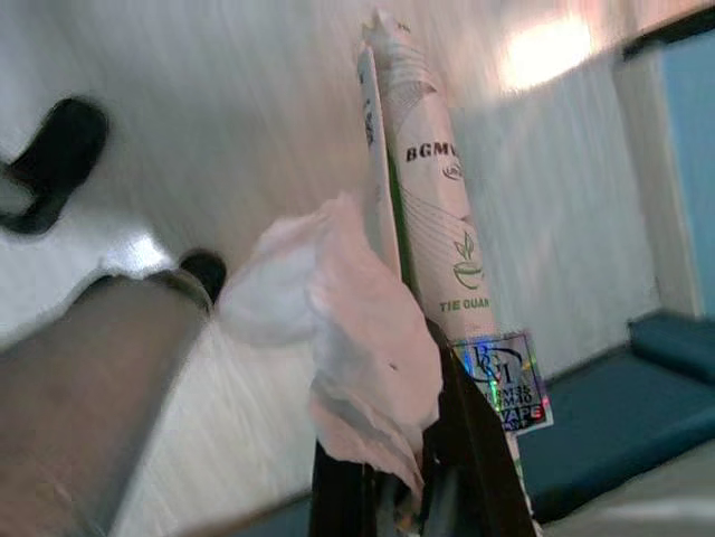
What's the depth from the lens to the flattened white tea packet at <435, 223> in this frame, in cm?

11.5 cm.

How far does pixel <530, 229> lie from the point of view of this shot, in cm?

70.0 cm.

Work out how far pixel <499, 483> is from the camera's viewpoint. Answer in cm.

6.5 cm.

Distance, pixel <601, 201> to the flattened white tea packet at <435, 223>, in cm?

71.5 cm.

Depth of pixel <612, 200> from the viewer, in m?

0.725 m.

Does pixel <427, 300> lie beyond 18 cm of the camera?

Nope.

